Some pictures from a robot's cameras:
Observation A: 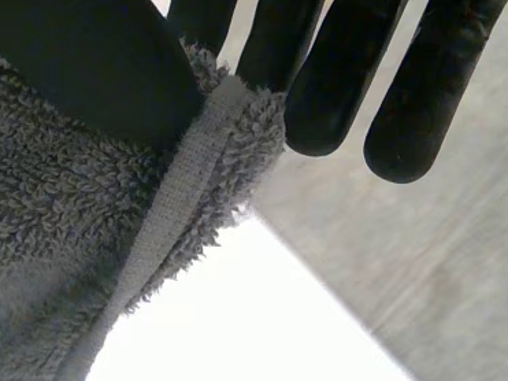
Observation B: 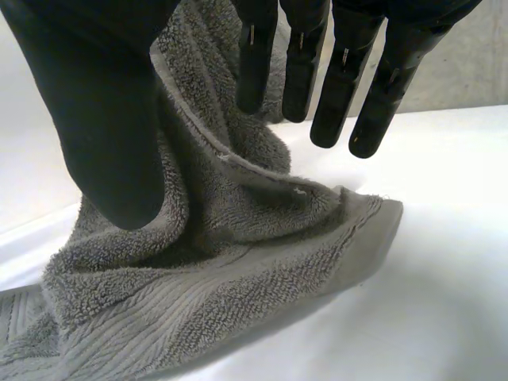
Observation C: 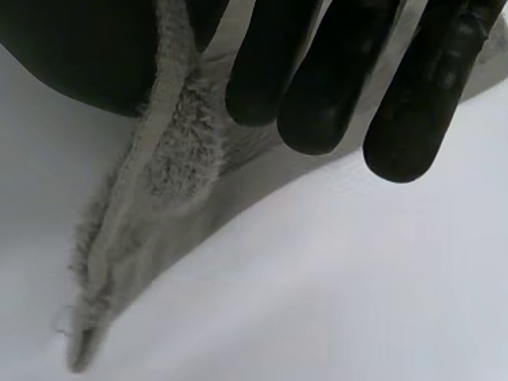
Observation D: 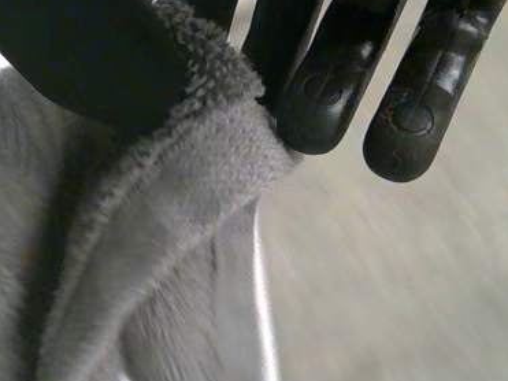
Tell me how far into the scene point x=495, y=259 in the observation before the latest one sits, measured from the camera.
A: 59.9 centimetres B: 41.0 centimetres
B
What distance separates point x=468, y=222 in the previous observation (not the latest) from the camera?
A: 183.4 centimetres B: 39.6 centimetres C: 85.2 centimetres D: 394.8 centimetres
B
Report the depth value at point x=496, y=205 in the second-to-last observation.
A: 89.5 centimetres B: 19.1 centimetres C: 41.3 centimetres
C
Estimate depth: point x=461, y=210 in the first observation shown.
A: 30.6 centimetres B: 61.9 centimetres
B
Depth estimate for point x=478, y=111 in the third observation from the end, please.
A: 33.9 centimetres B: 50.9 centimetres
B
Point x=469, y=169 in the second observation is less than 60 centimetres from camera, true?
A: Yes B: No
A
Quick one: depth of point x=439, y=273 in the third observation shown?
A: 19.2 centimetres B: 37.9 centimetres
B
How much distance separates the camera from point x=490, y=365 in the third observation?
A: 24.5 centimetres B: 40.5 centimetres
B
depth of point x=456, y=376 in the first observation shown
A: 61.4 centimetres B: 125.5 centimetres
A
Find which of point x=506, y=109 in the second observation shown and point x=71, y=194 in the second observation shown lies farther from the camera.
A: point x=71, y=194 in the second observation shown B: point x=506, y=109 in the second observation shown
A
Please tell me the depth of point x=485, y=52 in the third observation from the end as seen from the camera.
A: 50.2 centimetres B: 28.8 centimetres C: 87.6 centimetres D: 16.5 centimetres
A
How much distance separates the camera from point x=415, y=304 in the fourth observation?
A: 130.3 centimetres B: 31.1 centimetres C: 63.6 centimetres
C
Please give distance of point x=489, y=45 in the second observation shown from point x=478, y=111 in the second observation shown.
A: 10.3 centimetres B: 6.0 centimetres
A
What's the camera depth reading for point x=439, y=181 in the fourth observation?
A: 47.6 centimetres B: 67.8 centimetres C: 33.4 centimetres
B
